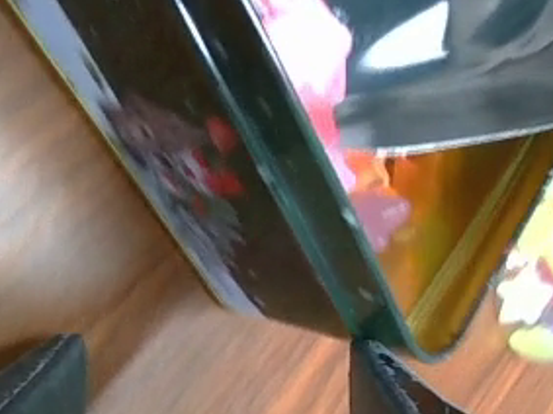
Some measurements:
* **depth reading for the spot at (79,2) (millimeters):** 120
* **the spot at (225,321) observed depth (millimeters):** 182
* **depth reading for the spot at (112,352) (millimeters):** 158
